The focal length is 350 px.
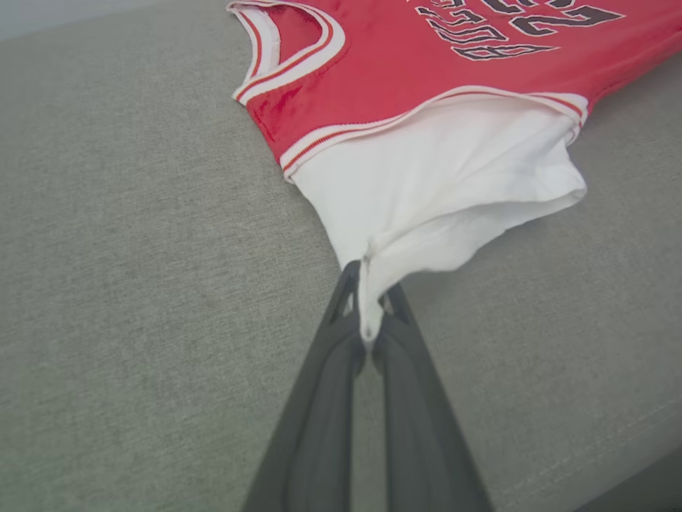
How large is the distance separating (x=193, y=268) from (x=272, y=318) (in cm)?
4.8

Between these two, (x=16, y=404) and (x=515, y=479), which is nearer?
(x=515, y=479)

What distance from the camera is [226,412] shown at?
0.152 metres

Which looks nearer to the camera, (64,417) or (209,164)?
(64,417)

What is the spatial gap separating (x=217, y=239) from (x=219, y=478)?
0.351 ft

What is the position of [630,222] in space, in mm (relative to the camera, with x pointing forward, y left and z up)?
(179, -165, 19)

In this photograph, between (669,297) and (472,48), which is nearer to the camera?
(669,297)

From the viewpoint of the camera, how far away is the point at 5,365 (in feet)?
0.562

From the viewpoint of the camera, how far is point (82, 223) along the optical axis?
20.2 cm

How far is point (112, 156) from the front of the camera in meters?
0.225

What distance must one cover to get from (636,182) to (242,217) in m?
0.233

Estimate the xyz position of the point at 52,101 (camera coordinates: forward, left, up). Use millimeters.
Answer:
(267, 210, 113)

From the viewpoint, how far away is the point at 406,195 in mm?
165

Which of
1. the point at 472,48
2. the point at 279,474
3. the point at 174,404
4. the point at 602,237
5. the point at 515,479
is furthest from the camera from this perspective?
the point at 472,48

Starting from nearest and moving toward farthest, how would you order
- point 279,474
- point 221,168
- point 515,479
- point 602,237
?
point 279,474 < point 515,479 < point 602,237 < point 221,168

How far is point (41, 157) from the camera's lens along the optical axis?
0.233 meters

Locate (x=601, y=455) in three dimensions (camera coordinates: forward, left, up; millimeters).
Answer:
(137, -111, -86)

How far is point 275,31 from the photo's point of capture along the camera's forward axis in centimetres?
28.2

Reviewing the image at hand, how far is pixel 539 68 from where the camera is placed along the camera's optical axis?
220 millimetres

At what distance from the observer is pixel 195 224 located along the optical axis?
0.633 feet

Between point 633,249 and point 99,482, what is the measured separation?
271 millimetres

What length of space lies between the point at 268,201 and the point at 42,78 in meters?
0.246

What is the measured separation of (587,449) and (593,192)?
13.8 centimetres
